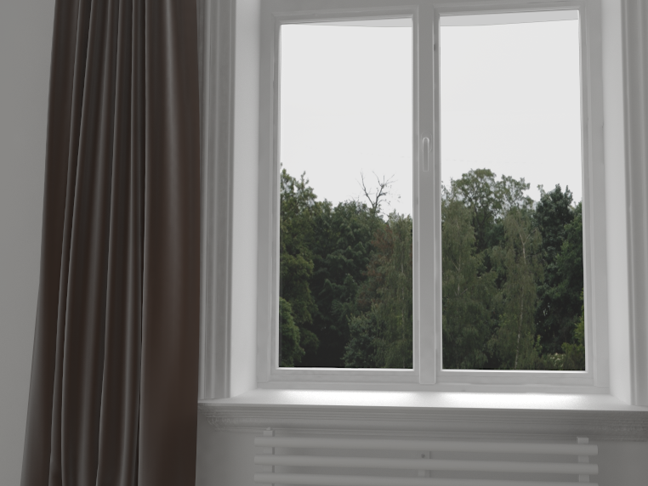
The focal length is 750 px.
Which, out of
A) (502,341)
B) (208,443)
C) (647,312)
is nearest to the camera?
(647,312)

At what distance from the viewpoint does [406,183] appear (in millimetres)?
2475

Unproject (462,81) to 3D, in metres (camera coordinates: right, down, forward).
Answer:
(0.45, -0.53, 2.47)

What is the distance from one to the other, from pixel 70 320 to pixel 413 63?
1.34 meters

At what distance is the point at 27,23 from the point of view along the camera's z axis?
2.36 m

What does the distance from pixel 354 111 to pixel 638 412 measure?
1292 mm

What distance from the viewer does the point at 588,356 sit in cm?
231

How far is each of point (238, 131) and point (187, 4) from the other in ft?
1.26

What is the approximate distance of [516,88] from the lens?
2.44 m

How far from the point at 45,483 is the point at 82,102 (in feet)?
3.50

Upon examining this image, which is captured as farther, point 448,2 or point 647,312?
point 448,2

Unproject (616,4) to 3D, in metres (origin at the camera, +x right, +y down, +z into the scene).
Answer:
(0.84, -0.69, 2.15)

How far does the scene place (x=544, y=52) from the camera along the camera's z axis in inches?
95.9

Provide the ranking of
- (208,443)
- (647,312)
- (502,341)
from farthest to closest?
(502,341) → (208,443) → (647,312)

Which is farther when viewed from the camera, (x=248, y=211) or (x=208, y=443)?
(x=248, y=211)

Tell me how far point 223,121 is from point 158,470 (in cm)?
100

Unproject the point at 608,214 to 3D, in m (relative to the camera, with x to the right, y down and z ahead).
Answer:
(0.87, -0.09, 2.27)

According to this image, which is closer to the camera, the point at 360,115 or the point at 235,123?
the point at 235,123

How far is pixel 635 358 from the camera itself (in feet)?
6.52

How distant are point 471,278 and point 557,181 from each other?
16.3 inches

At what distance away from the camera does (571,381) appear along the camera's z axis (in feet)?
7.57

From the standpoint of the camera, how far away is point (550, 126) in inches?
94.9

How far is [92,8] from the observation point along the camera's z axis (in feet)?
7.16
